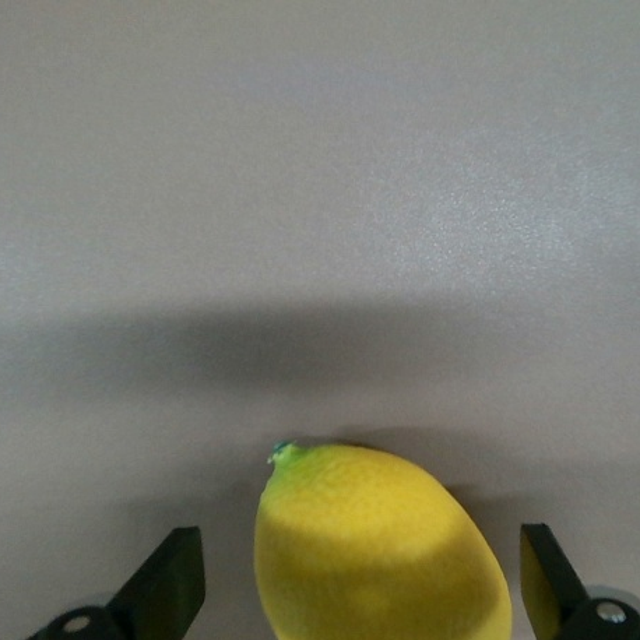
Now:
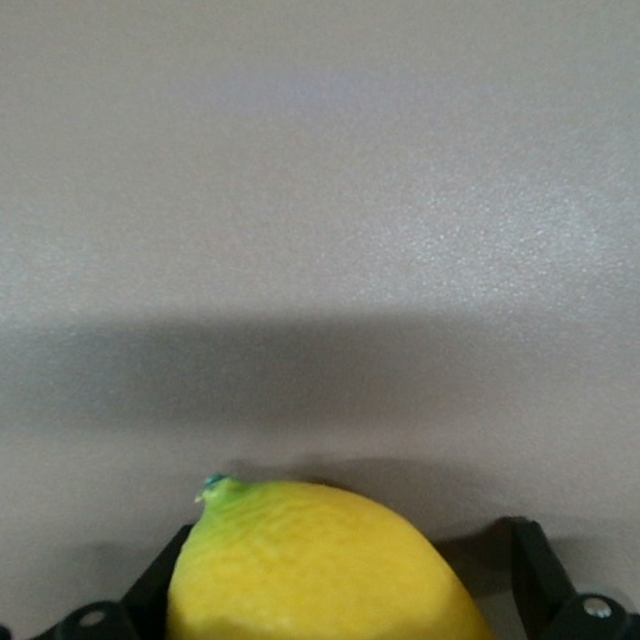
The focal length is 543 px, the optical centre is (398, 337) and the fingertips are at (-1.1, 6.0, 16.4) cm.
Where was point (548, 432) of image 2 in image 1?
[537, 403]
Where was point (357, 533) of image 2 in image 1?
[393, 478]
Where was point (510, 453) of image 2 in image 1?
[507, 419]
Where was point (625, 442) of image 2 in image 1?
[602, 406]
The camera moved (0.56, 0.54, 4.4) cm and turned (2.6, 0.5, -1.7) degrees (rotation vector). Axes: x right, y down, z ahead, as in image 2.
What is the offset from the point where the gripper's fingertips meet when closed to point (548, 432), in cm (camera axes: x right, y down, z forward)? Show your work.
In image 1: (537, 403)
Lens distortion: small
With the camera's turn undone = (537, 403) rotated by (-2.6, -0.5, 1.7) degrees = (530, 432)
Disparity in x = 530 − 548 = -18 px
Pixels from centre = 530 − 398 = 132 px
Depth = (focal length × move right − pixels from centre × move ahead) ÷ disparity = (543 × 0.56 − 132 × 4.4) ÷ (-18) = (304.08 − 580.8) ÷ (-18) = -276.72 ÷ (-18) = 15.4 cm
Right of the camera = (x − centre x) × depth ÷ focal length = (548 − 398) × 15.4 ÷ 543 = 4.3 cm
Down from the camera = (y − centre y) × depth ÷ focal length = (432 − 337) × 15.4 ÷ 543 = 2.7 cm
From the fingertips = (right, down, depth) − fingertips = (4.3, 2.7, 15.4) − (-1.1, 6.0, 16.4) = (5.4, -3.3, -1.0) cm
Between the fingers? no
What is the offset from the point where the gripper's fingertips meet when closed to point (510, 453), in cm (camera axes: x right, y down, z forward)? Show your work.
In image 1: (507, 419)
Lens distortion: small
With the camera's turn undone = (507, 419) rotated by (-2.6, -0.5, 1.7) degrees = (500, 447)
Disparity in x = 500 − 510 = -10 px
Pixels from centre = 500 − 398 = 102 px
Depth = (focal length × move right − pixels from centre × move ahead) ÷ disparity = (543 × 0.56 − 102 × 4.4) ÷ (-10) = (304.08 − 448.8) ÷ (-10) = -144.72 ÷ (-10) = 14.5 cm
Right of the camera = (x − centre x) × depth ÷ focal length = (510 − 398) × 14.5 ÷ 543 = 3.0 cm
Down from the camera = (y − centre y) × depth ÷ focal length = (453 − 337) × 14.5 ÷ 543 = 3.1 cm
From the fingertips = (right, down, depth) − fingertips = (3.0, 3.1, 14.5) − (-1.1, 6.0, 16.4) = (4.1, -2.9, -1.9) cm
Between the fingers? no
